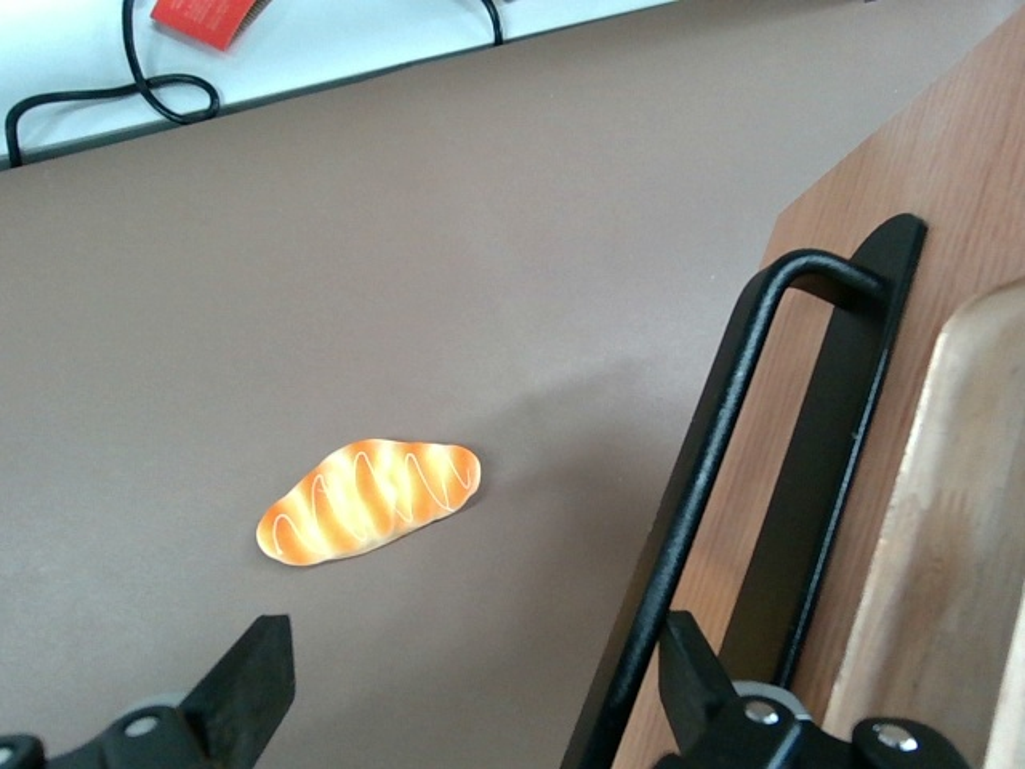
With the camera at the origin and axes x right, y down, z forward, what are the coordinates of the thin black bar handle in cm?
(4.3, 1.7, 14.3)

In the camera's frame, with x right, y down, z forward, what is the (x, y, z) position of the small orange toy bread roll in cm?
(-8.4, 6.2, 35.4)

